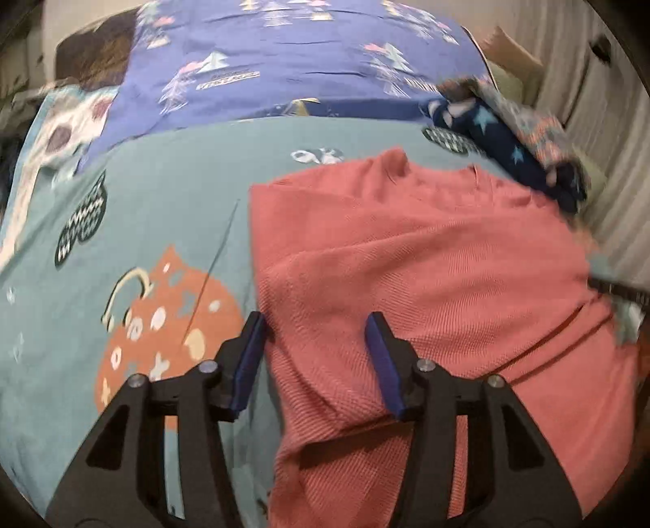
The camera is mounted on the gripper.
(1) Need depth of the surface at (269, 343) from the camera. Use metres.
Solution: 0.106 metres
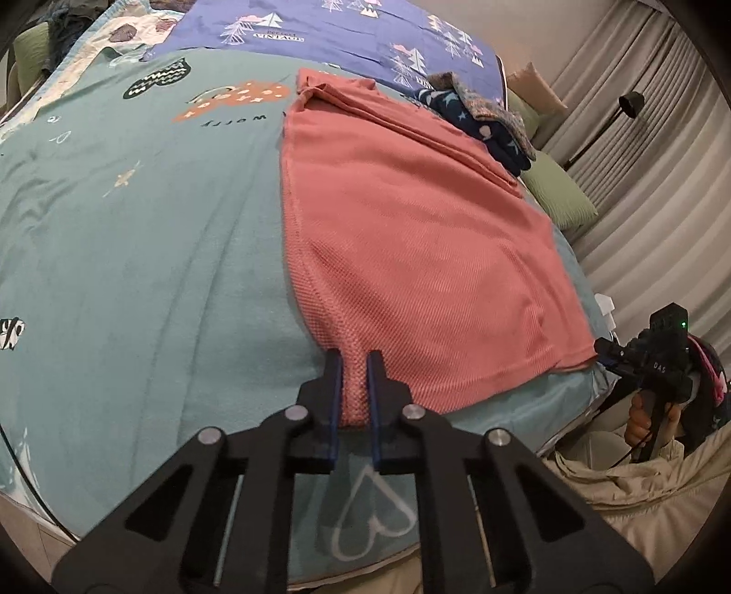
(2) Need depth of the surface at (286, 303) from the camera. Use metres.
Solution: 0.130 metres
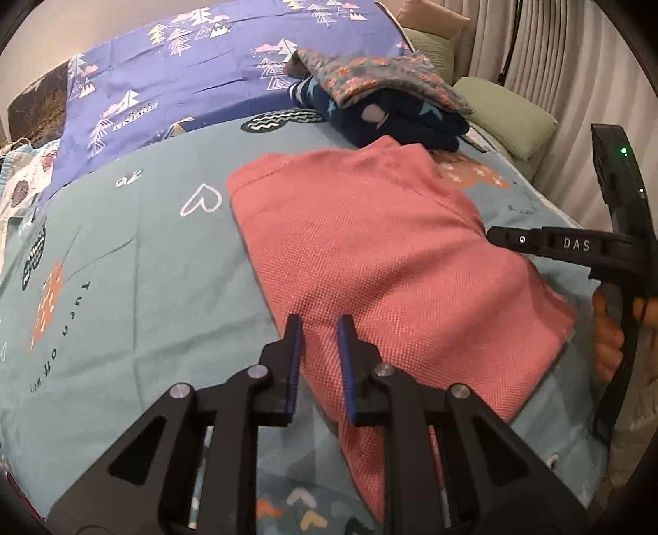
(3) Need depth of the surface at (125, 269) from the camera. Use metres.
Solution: 0.167 metres
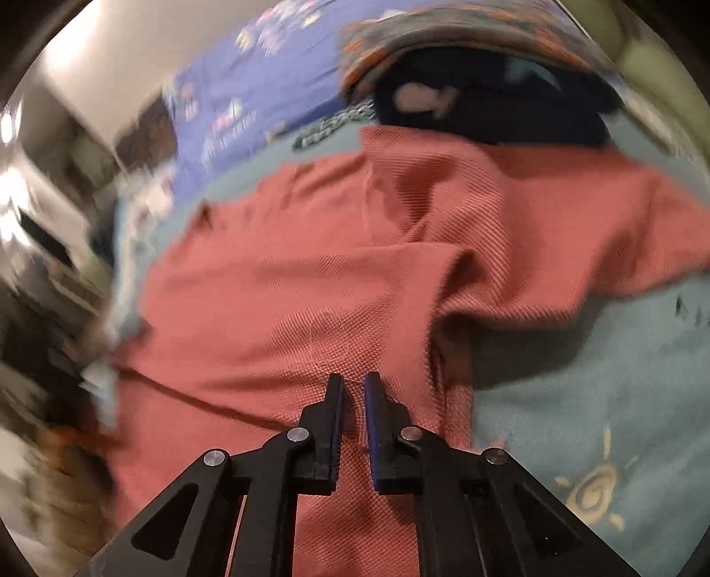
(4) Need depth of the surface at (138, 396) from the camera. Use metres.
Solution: 0.189 metres
